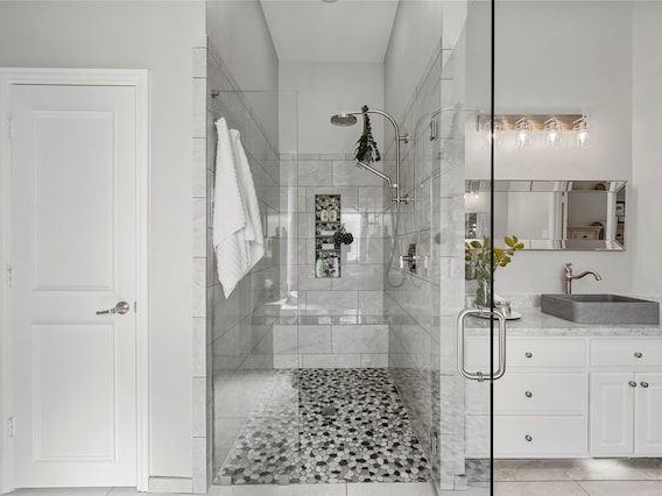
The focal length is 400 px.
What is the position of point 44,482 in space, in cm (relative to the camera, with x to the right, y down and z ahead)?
(-143, 117, 204)

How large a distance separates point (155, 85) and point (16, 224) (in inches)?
38.8

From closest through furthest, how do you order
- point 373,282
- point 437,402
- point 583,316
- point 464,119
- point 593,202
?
1. point 464,119
2. point 437,402
3. point 583,316
4. point 593,202
5. point 373,282

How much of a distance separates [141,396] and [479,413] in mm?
1650

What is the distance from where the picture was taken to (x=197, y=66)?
2.02 meters

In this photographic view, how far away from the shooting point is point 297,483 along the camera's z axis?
207 centimetres

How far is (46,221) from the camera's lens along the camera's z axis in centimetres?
205

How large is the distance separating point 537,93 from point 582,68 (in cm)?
31

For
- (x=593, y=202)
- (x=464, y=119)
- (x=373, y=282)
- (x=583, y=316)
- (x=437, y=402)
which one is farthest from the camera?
(x=373, y=282)

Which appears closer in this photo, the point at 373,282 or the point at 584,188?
the point at 584,188

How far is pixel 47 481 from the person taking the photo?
6.68ft

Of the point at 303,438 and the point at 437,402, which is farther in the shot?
the point at 303,438

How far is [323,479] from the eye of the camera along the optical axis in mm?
2081

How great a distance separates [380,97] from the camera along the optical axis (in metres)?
4.32

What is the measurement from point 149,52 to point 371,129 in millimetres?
2286

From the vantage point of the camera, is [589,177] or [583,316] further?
[589,177]

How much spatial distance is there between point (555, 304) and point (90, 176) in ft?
8.85

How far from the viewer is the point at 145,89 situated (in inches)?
79.3

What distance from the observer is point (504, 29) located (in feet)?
8.87

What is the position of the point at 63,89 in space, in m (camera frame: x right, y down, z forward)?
(-1.33, -0.79, 2.03)

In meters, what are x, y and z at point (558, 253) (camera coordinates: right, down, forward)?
(1.55, 0.04, 2.71)

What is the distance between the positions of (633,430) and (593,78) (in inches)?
84.4

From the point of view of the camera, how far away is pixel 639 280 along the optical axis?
258 centimetres
